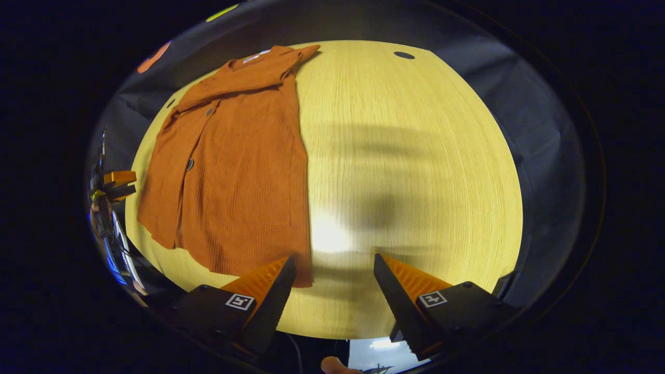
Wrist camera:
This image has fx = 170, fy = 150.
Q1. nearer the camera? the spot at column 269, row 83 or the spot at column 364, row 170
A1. the spot at column 364, row 170

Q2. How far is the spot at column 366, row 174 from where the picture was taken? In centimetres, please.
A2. 18.2 cm

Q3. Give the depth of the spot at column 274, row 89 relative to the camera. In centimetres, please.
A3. 22.5 cm

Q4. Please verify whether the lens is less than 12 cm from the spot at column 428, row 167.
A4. no

